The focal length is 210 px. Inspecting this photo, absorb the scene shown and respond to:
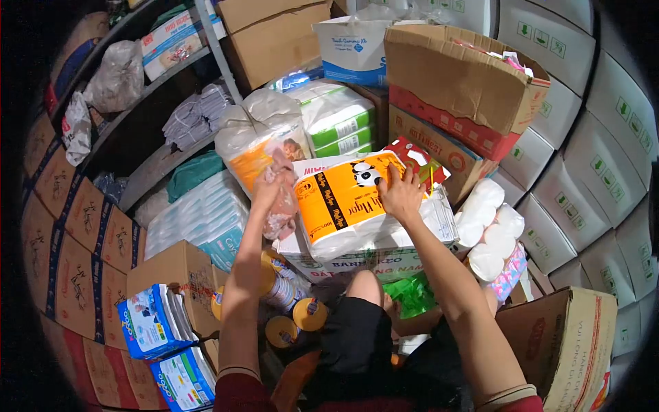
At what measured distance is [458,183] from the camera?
60.5 cm

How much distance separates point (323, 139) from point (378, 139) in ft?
1.195

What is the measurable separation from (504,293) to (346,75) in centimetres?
110.8

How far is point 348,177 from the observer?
0.500 meters

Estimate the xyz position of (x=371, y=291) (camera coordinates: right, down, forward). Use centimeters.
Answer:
(6.7, 20.1, 48.1)

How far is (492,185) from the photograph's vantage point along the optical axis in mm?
642

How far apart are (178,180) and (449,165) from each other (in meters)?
1.440

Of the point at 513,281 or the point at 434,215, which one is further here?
the point at 513,281

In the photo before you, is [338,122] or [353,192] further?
[338,122]

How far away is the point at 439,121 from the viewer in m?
0.546

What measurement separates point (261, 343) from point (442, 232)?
736 millimetres

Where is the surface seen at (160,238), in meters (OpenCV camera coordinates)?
(-1.054, 0.174, 0.859)

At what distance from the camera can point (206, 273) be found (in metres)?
0.726

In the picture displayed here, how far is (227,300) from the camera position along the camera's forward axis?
28.5 centimetres

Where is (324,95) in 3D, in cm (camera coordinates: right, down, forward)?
(-8.4, -49.0, 82.3)

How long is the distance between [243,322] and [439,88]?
2.201ft

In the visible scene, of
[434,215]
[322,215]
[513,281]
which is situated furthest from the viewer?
[513,281]

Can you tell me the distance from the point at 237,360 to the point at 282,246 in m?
0.339

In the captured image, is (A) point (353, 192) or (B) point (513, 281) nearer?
(A) point (353, 192)

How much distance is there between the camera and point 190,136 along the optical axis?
87.3cm

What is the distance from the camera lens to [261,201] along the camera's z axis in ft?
1.344

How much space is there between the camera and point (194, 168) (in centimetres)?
103.6

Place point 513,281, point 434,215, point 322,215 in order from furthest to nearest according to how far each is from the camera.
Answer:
point 513,281, point 434,215, point 322,215
